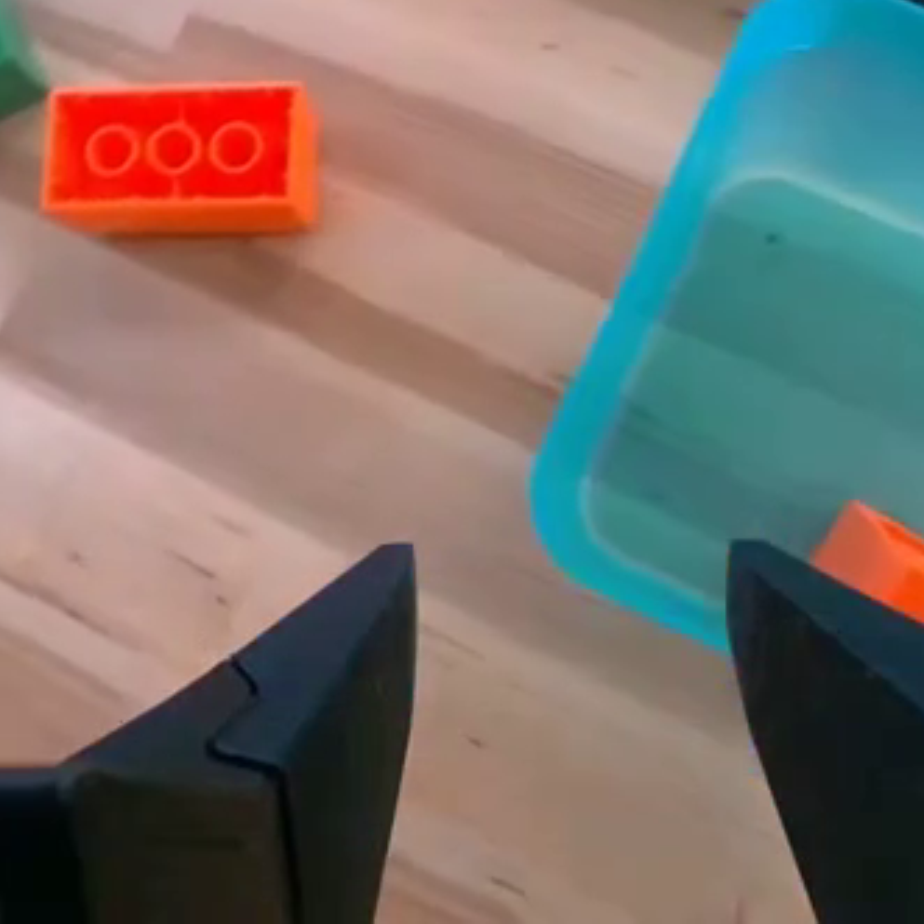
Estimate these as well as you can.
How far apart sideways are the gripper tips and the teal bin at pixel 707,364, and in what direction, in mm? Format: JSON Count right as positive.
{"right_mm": 43}
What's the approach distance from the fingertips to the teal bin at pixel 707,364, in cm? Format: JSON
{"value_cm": 12.8}
